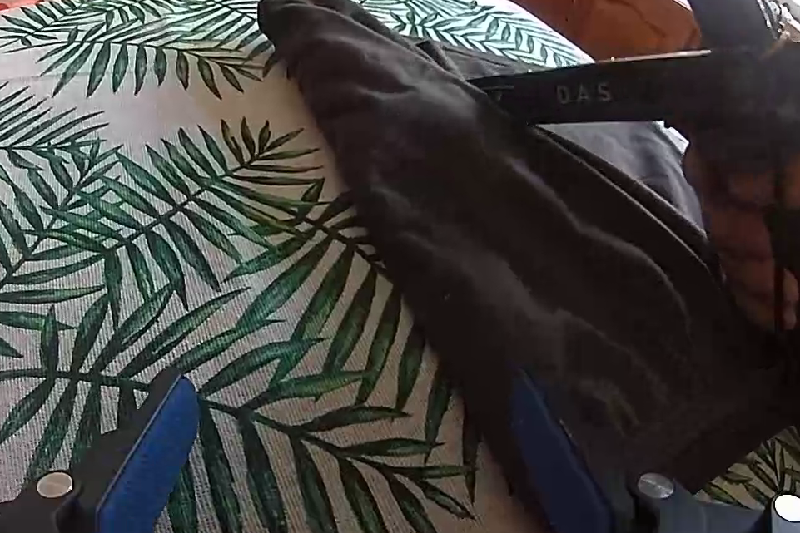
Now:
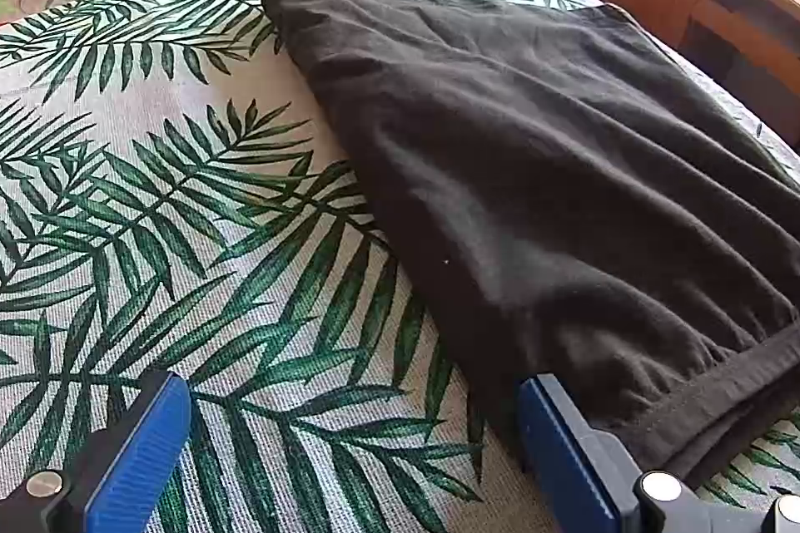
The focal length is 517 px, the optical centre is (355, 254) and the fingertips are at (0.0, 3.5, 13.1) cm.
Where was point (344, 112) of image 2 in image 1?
[351, 145]
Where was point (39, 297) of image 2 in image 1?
[47, 292]
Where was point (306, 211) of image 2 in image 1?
[317, 237]
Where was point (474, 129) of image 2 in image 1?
[476, 175]
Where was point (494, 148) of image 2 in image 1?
[492, 196]
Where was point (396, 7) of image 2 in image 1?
[405, 47]
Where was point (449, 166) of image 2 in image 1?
[451, 209]
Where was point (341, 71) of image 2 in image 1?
[352, 104]
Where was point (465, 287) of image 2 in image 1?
[465, 319]
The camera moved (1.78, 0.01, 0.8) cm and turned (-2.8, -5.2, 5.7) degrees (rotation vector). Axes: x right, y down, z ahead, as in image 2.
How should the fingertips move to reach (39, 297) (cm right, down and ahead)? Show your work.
Same point in image 1: (47, 292)
Lens distortion: too large to triangulate
Estimated depth ~ 13.8 cm
Right of the camera ~ -9.8 cm
Down from the camera ~ 1.3 cm
From the fingertips = (right, down, depth) - fingertips = (-9.8, 1.3, 13.8) - (0.0, 3.5, 13.1) = (-9.8, -2.2, 0.7) cm
Between the fingers? no
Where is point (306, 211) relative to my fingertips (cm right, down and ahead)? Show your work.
Same point in image 1: (317, 237)
Lens distortion: small
With the camera's turn undone = (317, 237) rotated by (2.8, 5.2, -5.7) degrees = (361, 213)
Disparity in x = 361 - 306 = 55 px
Pixels from centre = 361 - 355 = 6 px
Depth = (focal length * move right - pixels from centre * move ahead) / disparity = (517 * 1.78 - 6 * 0.8) / 55 = (920.26 - 4.8) / 55 = 915.46 / 55 = 16.6 cm
Right of the camera = (x - centre x) * depth / focal length = (306 - 355) * 16.6 / 517 = -1.6 cm
Down from the camera = (y - centre y) * depth / focal length = (211 - 254) * 16.6 / 517 = -1.4 cm
From the fingertips = (right, down, depth) - fingertips = (-1.6, -1.4, 16.6) - (0.0, 3.5, 13.1) = (-1.6, -4.9, 3.5) cm
Between the fingers? no
